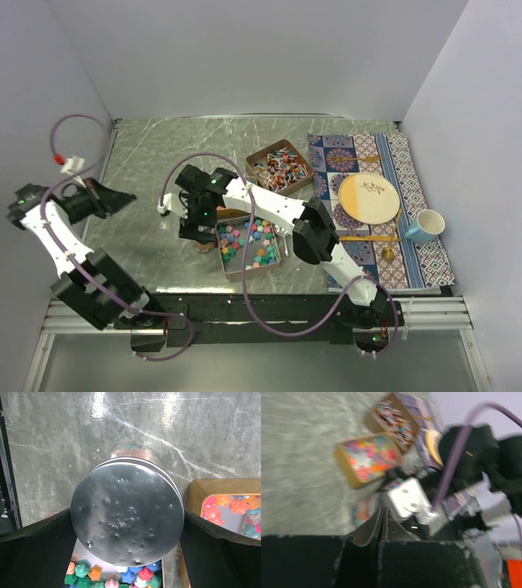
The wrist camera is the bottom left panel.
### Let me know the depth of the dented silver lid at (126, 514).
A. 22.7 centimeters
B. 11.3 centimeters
B. 11.3 centimeters

